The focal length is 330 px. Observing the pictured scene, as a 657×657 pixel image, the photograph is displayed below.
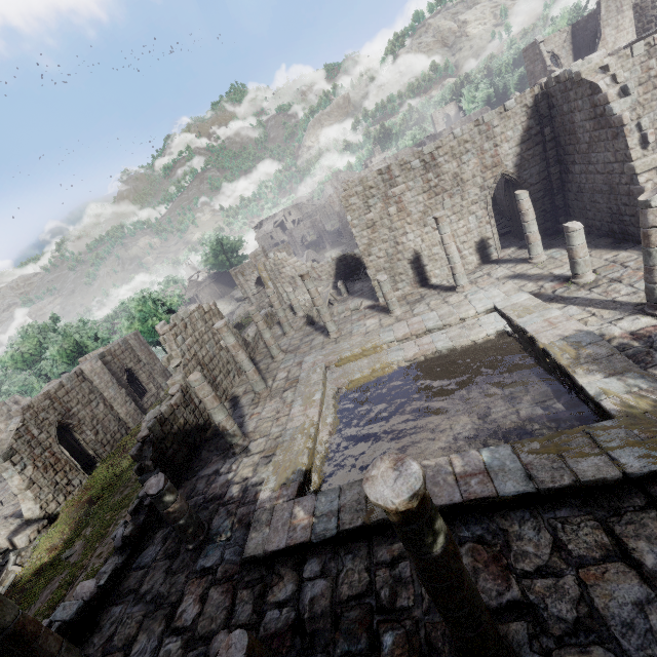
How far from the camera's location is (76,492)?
1980 centimetres

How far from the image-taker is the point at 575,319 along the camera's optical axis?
10.4 metres

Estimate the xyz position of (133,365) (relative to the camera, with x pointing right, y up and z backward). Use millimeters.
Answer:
(-16146, -3110, -27266)

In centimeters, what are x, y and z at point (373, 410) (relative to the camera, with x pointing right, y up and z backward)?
(156, -285, -1147)

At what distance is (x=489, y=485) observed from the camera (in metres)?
6.48

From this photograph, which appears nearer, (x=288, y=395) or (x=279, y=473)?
(x=279, y=473)

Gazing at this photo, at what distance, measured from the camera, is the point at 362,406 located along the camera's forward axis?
11945 millimetres

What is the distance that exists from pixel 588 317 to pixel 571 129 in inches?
371

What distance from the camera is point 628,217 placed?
12789 millimetres

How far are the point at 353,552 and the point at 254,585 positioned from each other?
2.47 meters

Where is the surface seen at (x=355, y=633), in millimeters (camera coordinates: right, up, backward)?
(469, -5262, -5660)

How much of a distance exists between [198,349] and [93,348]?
1031 inches

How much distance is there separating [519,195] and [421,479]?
1532cm

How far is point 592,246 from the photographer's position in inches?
563

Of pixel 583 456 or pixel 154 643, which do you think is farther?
pixel 154 643

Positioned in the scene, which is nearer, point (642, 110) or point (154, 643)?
point (154, 643)

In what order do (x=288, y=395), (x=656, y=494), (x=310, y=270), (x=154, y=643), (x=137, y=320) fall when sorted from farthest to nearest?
(x=137, y=320) → (x=310, y=270) → (x=288, y=395) → (x=154, y=643) → (x=656, y=494)

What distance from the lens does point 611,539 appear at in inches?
206

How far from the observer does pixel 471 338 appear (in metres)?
12.6

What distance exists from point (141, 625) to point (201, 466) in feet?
16.8

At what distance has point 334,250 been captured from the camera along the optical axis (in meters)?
63.8

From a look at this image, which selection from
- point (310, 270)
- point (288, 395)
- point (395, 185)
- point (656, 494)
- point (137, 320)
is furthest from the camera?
point (137, 320)

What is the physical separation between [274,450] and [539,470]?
802 cm
